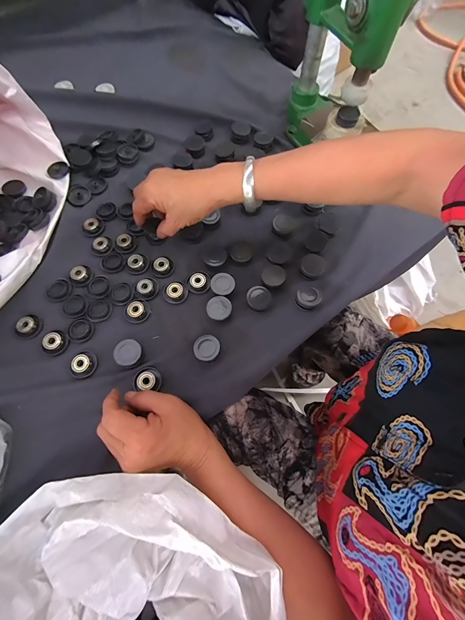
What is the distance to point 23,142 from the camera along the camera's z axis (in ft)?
1.453

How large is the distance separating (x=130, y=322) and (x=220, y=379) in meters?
0.141

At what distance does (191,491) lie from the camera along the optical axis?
0.265 metres

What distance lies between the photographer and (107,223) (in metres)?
0.430

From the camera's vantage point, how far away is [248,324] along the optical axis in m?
0.375

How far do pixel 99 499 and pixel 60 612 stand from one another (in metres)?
0.079

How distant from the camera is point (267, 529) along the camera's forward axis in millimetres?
277

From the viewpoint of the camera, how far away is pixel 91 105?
0.514 meters

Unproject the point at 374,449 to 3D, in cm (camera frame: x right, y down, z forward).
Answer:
(13.9, 13.7, 27.4)

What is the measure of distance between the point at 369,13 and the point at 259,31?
384 mm

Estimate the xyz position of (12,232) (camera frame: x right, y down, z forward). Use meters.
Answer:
(-0.324, -0.114, 0.411)

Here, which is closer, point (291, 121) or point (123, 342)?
point (123, 342)

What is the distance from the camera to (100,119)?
1.664 feet

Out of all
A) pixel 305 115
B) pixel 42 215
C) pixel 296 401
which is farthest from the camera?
pixel 296 401

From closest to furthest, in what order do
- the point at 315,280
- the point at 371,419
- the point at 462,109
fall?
the point at 371,419
the point at 315,280
the point at 462,109

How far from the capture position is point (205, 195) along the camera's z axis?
0.321 meters

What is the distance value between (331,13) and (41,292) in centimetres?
54.2

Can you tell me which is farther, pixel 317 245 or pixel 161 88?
pixel 161 88

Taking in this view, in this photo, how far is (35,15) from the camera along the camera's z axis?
654mm

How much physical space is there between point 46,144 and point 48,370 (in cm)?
35.7

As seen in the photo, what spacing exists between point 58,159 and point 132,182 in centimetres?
12.5

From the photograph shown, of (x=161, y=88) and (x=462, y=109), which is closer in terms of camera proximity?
(x=161, y=88)

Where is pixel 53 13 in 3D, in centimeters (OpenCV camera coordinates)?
(-42.2, -69.9, 65.9)
